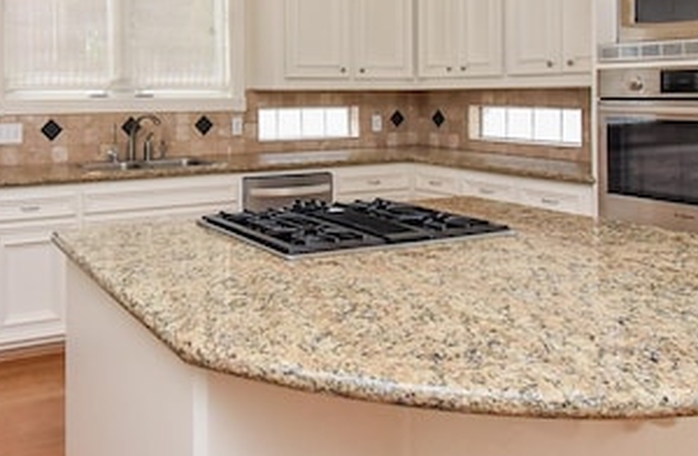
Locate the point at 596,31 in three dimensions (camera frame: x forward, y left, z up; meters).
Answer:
(3.47, -1.10, 0.90)

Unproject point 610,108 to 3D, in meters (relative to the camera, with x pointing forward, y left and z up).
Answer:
(3.45, -1.13, 0.54)

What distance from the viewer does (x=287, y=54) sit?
435 centimetres

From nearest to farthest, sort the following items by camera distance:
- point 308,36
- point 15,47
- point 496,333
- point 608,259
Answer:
point 496,333, point 608,259, point 15,47, point 308,36

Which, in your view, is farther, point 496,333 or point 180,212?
point 180,212

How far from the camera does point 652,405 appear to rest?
0.97 meters

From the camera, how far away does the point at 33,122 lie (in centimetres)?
382

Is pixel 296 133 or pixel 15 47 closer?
pixel 15 47

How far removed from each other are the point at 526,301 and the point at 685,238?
818mm

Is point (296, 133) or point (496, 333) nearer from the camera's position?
point (496, 333)

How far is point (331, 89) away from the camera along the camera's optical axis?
462 cm

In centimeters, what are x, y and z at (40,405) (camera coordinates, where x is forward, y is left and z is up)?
(303, 128, -73)

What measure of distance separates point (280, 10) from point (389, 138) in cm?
141

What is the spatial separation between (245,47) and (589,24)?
76.2 inches

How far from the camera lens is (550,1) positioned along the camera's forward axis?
3926 millimetres

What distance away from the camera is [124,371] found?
1530 mm

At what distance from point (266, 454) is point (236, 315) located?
0.80 feet

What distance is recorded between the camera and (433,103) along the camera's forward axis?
17.4 feet

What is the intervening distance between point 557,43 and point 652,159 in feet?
2.98

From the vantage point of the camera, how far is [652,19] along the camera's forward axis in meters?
3.24

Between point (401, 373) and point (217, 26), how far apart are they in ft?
12.3

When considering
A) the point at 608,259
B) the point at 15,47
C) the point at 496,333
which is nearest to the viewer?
the point at 496,333

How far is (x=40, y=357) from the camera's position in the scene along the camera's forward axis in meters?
3.54
